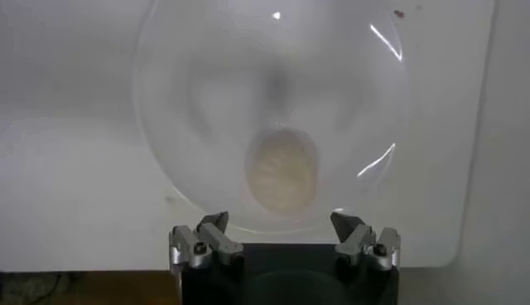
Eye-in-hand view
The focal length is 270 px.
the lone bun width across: 9cm
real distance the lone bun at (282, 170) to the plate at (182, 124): 13cm
